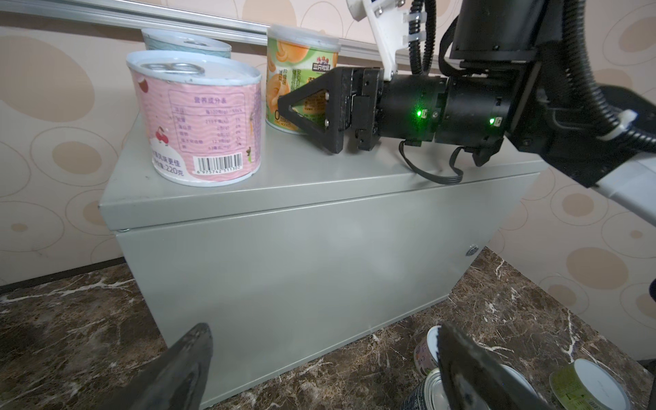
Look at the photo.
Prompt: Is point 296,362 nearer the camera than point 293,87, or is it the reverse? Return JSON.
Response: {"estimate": "point 293,87"}

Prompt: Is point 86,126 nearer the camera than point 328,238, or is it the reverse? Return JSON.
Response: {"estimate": "point 328,238"}

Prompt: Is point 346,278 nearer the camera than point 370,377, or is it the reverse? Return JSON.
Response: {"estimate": "point 346,278"}

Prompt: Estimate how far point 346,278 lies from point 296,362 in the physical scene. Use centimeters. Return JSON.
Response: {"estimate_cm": 19.5}

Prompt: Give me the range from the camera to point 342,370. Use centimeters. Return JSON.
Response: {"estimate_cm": 40.1}

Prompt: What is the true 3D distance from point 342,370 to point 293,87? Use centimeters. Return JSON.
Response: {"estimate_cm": 42.4}

